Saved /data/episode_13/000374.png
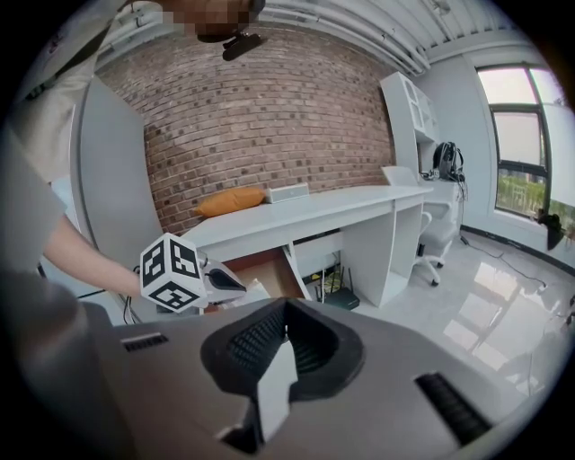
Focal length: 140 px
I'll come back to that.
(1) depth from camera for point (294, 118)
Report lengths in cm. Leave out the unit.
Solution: 78.4
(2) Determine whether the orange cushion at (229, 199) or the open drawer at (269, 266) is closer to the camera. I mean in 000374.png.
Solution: open drawer
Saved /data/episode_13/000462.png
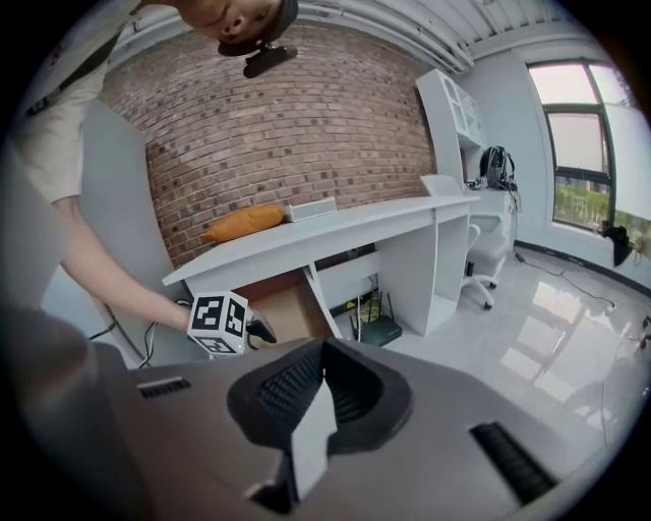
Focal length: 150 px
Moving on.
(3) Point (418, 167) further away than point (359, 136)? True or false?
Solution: True
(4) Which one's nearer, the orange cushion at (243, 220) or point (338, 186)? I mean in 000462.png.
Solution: orange cushion at (243, 220)
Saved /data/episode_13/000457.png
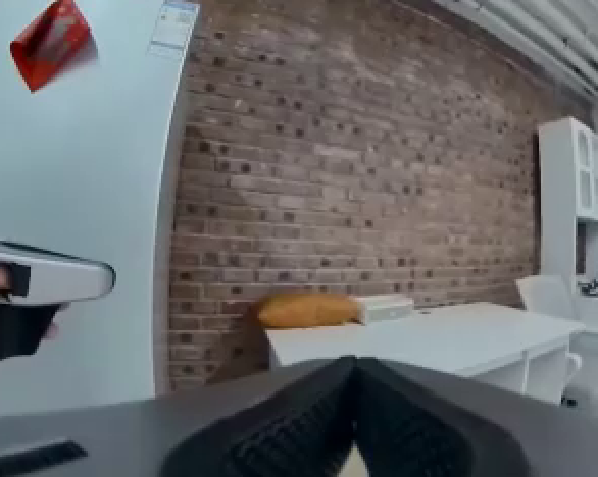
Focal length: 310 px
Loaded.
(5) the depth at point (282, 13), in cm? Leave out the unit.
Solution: 115.9
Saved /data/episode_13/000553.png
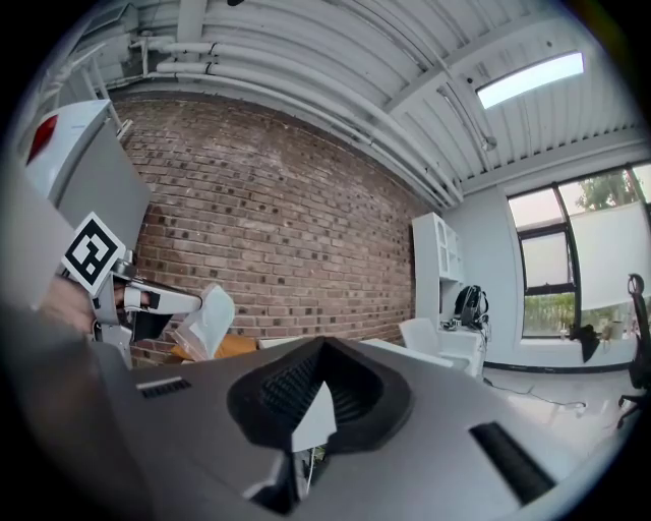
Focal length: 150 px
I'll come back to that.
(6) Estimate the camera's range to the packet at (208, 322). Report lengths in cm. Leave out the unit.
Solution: 18.5
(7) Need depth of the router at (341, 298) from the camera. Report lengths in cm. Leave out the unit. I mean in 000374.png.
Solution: 86.3
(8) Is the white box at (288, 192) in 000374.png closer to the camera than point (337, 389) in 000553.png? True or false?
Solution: False
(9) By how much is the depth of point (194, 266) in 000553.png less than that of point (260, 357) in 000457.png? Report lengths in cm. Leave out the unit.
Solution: 57.7
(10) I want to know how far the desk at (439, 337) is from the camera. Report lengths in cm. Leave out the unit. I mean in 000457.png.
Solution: 97.8
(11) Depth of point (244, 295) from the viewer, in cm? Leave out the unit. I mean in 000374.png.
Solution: 28.5
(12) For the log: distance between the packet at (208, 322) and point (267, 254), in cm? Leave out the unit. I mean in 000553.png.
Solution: 66.6
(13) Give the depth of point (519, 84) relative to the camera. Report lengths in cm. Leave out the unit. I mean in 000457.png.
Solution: 163.4
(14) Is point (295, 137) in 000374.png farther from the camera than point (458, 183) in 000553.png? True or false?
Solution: False
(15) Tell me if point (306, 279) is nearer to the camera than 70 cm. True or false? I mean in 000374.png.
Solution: False
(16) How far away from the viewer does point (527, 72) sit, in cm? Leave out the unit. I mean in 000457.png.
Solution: 167.1
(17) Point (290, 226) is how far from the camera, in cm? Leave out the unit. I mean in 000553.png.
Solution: 90.6
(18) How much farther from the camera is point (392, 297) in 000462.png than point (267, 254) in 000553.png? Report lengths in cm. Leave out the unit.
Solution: 16.4
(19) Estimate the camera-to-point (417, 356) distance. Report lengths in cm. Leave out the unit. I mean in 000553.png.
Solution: 71.5
